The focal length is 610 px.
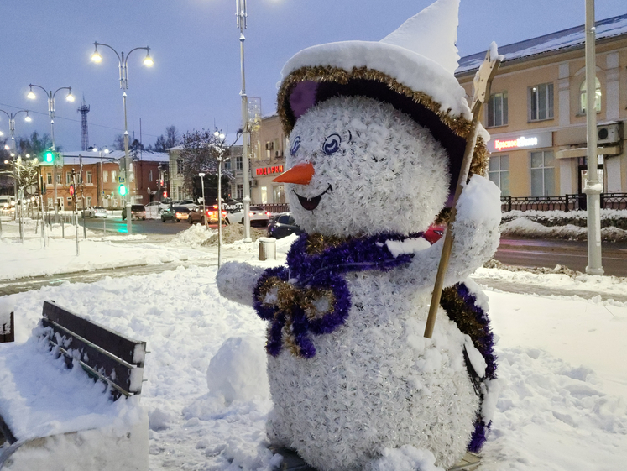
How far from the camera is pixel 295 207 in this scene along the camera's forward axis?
344cm

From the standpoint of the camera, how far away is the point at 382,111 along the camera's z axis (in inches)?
124

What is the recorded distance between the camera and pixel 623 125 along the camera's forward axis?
2348 centimetres

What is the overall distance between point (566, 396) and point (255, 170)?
44550 millimetres

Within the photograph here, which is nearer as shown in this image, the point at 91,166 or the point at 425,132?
the point at 425,132

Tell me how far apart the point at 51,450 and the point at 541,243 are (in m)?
18.3

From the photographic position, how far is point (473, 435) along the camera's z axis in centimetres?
321

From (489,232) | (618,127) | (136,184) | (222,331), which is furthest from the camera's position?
(136,184)

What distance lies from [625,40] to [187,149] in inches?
1886

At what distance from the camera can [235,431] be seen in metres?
3.88

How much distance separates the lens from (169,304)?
7.91 metres

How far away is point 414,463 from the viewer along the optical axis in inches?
111

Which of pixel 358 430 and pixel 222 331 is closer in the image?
pixel 358 430

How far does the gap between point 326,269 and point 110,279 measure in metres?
8.03

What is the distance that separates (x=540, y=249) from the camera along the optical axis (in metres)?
16.7

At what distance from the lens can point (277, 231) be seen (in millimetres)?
20885

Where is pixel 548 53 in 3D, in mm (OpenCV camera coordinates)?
(9938, -7703, 25396)

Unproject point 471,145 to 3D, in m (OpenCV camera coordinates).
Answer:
(0.71, -0.40, 2.70)

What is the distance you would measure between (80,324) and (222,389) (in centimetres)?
125

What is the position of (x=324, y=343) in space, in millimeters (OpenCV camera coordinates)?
(55, 539, 3024)

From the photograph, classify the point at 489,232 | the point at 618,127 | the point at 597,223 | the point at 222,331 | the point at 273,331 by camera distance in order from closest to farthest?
the point at 489,232 < the point at 273,331 < the point at 222,331 < the point at 597,223 < the point at 618,127

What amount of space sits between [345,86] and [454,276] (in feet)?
3.90

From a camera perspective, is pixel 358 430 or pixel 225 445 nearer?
pixel 358 430
